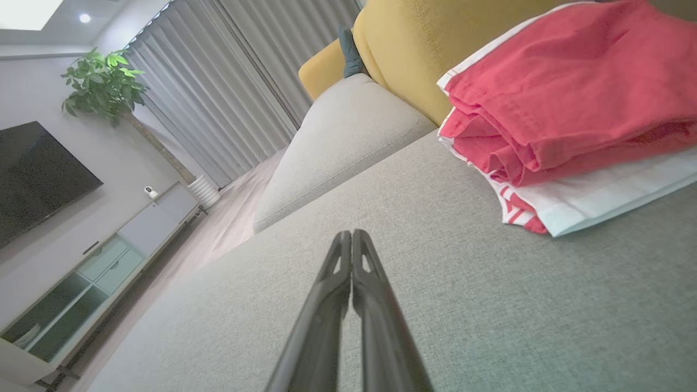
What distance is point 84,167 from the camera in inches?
92.06

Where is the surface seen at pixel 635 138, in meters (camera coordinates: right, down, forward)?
(0.171, -0.048, 0.152)

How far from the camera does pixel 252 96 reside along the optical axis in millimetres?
3528

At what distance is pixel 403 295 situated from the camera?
20.5 cm

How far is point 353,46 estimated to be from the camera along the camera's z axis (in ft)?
6.984

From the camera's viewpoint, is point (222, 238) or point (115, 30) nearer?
point (222, 238)

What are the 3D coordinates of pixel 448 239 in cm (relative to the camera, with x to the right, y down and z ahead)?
(8.2, 1.8, 21.9)

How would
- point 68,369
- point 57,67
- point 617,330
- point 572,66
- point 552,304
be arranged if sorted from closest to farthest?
point 617,330 < point 552,304 < point 572,66 < point 68,369 < point 57,67

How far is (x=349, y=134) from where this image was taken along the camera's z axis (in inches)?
29.24

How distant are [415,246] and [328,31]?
148.89 inches

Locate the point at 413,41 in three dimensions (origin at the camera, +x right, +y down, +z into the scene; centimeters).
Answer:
(12.6, -34.5, 51.7)

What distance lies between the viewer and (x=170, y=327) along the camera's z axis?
398mm

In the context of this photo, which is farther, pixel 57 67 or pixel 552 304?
pixel 57 67

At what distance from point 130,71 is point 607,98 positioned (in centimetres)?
400.4

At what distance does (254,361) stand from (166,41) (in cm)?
428.0

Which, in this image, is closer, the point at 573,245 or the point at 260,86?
the point at 573,245

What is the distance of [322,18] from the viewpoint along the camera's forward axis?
3.160 metres

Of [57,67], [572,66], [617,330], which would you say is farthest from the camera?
[57,67]

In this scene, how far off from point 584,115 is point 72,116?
381.6 cm

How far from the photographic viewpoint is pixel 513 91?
0.197 m

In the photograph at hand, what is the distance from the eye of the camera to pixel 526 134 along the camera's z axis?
16.9cm

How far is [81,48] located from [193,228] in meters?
2.509

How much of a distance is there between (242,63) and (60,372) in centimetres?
343.1
